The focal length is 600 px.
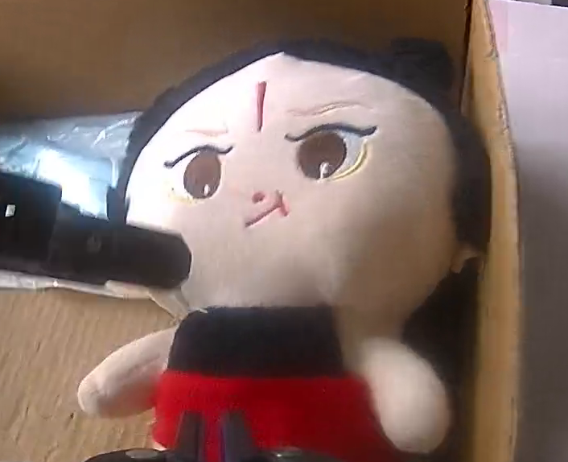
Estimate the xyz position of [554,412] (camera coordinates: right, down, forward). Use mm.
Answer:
(128, 79, 251)

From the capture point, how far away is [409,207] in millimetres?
195

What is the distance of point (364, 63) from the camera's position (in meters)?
0.221

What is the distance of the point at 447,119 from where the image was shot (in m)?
0.211

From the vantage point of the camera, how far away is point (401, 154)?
198 mm

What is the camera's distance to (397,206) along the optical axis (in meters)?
0.194

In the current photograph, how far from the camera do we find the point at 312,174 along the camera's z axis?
201 millimetres

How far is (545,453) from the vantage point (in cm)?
24.2

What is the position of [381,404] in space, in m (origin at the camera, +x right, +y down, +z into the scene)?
(0.031, 0.052, 0.178)

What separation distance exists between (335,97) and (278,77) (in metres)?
0.023

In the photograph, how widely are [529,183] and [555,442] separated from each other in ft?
0.468

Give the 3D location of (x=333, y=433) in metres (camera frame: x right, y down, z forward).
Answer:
(0.016, 0.060, 0.173)

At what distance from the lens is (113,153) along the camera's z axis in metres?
0.304

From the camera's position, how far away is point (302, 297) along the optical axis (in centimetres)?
18.9
